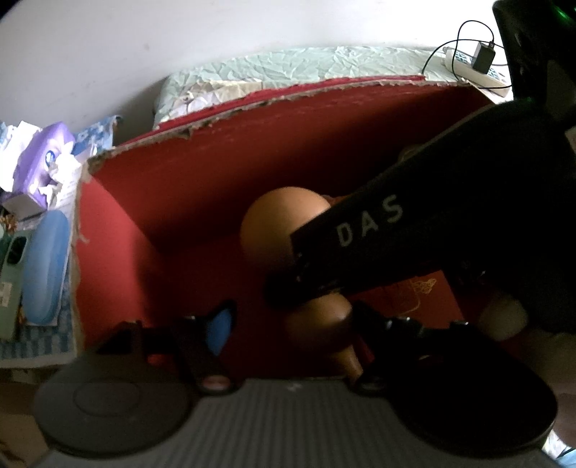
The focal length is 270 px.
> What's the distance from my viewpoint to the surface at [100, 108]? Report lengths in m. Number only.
0.404
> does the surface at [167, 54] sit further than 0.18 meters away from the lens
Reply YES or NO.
YES
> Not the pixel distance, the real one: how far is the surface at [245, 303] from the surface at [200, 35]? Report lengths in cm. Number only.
48.0
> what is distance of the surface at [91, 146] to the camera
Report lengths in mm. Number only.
322
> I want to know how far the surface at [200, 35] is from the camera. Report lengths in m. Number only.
0.366
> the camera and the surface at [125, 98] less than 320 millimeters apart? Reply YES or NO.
NO
